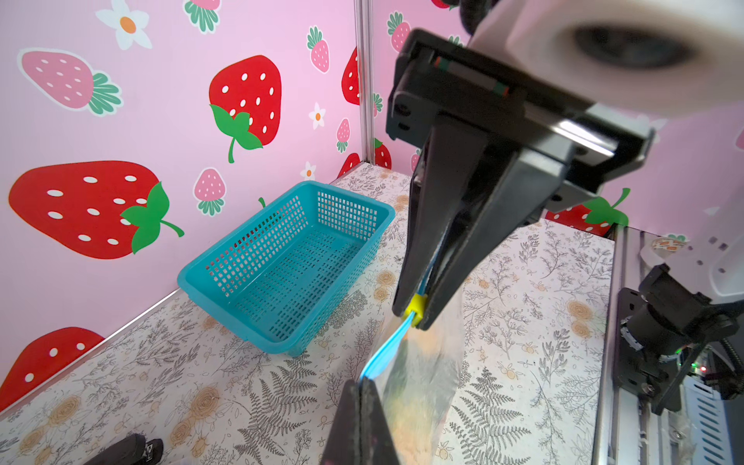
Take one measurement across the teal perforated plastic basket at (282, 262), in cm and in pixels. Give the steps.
Real span ~ 35.7 cm
Edge pixels: (228, 329), (335, 187)
Apparent span = sqrt((335 - 228)**2 + (329 - 187)**2) = 178 px
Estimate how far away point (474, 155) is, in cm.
10.1
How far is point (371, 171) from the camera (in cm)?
87.3
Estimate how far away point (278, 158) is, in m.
0.680
